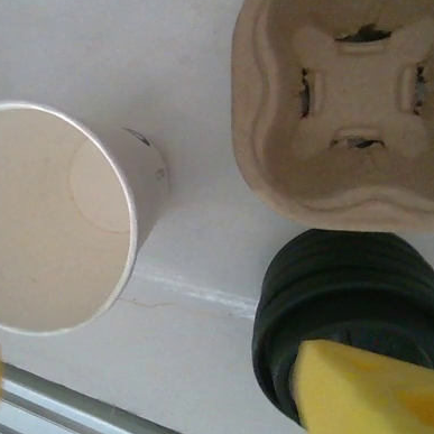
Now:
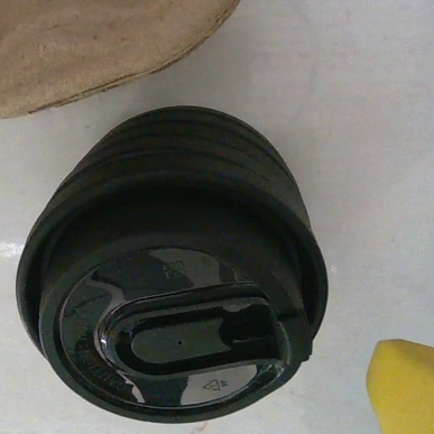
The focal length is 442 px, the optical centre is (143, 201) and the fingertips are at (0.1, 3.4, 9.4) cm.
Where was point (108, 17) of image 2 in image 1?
[416, 202]
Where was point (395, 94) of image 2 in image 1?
out of view
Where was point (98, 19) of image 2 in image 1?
[410, 201]
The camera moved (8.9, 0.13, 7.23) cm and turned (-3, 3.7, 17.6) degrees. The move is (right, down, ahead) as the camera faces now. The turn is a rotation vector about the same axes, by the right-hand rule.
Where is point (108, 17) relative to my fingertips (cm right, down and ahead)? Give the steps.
Same point in image 1: (416, 202)
Lens distortion: small
Without the rotation = (416, 202) rotated by (3, -3.7, -17.6) degrees = (365, 104)
Shift in x = 365 - 108 = 257 px
Pixels from centre = 365 - 143 = 222 px
Depth = (focal length * move right - pixels from centre * move ahead) / shift = (442 * 8.9 - 222 * 7.23) / 257 = (3933.8 - 1605.06) / 257 = 2328.74 / 257 = 9.1 cm
Right of the camera = (x - centre x) * depth / focal length = (108 - 143) * 9.1 / 442 = -0.7 cm
Down from the camera = (y - centre y) * depth / focal length = (17 - 201) * 9.1 / 442 = -3.8 cm
Offset = (right, down, depth) - fingertips = (-0.7, -3.8, 9.1) - (0.1, 3.4, 9.4) = (-0.8, -7.2, -0.3) cm
Would the fingertips close on that exact spot? no
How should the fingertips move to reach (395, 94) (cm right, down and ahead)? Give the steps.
Same point in image 1: out of view, so can't triangulate
Depth by eye ≈ 15.1 cm
Right of the camera = (x - centre x) * depth / focal length = (395 - 143) * 15.1 / 442 = 8.6 cm
Down from the camera = (y - centre y) * depth / focal length = (94 - 201) * 15.1 / 442 = -3.7 cm
Offset = (right, down, depth) - fingertips = (8.6, -3.7, 15.1) - (0.1, 3.4, 9.4) = (8.5, -7.1, 5.7) cm
Would the fingertips close on that exact spot? no
